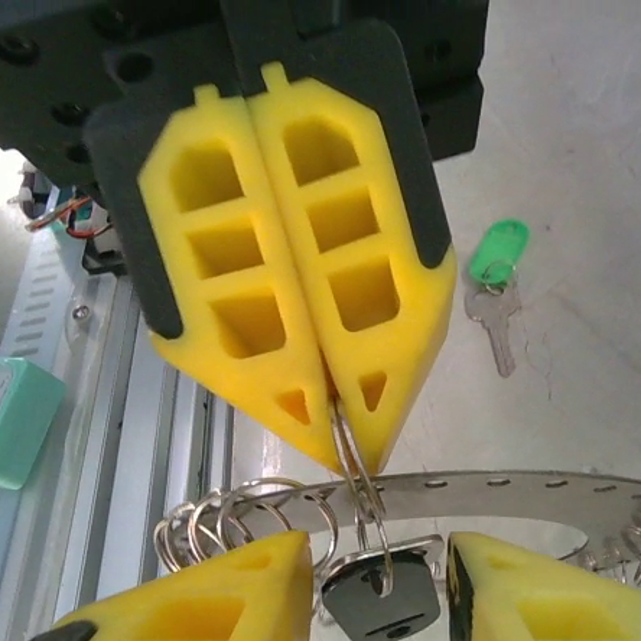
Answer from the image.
Please work out how wide the green-headed key is. Use inches. Reply in plain English.

That'd be about 0.9 inches.

How far back from the lens is the green-headed key in inches? Reply in plain English.

About 11.7 inches from the camera.

